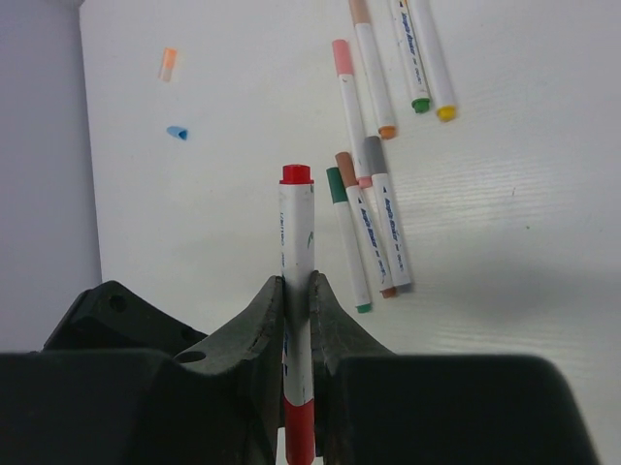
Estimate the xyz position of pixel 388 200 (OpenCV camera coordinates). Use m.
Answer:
(0.057, -0.026, 0.288)

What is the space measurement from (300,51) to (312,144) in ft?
0.282

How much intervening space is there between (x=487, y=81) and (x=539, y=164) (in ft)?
0.206

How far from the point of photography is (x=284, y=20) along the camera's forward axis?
1.158 feet

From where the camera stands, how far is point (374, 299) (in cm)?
30.5

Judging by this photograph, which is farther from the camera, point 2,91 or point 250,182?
point 2,91

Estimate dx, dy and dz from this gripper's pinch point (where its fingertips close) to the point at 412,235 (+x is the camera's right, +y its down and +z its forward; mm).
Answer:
(79, -19, 133)

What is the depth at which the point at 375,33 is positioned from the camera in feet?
0.960

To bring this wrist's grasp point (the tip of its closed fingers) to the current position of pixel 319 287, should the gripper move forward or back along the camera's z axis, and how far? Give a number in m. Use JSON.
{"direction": "back", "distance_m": 0.024}

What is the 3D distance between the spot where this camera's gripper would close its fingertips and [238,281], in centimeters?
27.5

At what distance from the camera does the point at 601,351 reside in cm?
21.1

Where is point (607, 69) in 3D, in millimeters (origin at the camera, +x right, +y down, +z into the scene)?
(159, -89, 204)

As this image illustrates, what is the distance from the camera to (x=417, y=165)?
277 millimetres

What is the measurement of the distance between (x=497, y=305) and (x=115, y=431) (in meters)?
0.256

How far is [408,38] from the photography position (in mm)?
269

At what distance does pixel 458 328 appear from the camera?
26.2 centimetres

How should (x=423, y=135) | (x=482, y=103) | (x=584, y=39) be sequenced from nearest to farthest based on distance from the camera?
(x=584, y=39), (x=482, y=103), (x=423, y=135)

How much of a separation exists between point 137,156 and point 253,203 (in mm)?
262

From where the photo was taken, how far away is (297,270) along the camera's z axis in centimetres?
13.3

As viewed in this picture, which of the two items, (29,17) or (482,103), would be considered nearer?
(482,103)

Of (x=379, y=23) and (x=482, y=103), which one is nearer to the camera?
(x=482, y=103)

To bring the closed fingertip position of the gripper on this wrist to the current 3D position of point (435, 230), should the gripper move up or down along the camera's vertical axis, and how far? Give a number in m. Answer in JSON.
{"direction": "up", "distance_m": 0.023}

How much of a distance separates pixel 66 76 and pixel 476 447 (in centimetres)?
81.4

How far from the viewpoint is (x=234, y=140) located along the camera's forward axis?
407 millimetres

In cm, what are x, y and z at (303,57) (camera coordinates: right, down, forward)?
(-0.8, -15.9, 34.1)

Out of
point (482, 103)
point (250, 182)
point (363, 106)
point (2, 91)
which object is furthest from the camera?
point (2, 91)

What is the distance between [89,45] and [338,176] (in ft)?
1.898
